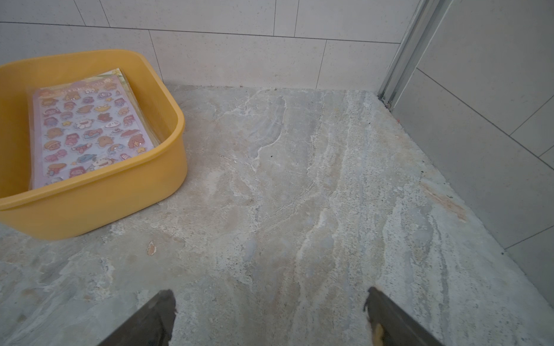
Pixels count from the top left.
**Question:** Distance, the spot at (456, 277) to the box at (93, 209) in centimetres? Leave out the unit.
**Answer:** 32.1

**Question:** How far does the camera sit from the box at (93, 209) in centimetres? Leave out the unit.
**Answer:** 15.9

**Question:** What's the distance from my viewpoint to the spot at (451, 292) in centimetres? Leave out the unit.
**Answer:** 17.1

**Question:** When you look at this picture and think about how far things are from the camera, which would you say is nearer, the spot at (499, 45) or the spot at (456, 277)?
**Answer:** spot at (456, 277)

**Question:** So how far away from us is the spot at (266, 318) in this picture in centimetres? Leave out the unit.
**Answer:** 14.5

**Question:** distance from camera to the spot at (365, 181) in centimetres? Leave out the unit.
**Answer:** 24.9

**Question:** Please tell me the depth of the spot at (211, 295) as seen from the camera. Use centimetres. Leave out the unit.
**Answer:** 15.1

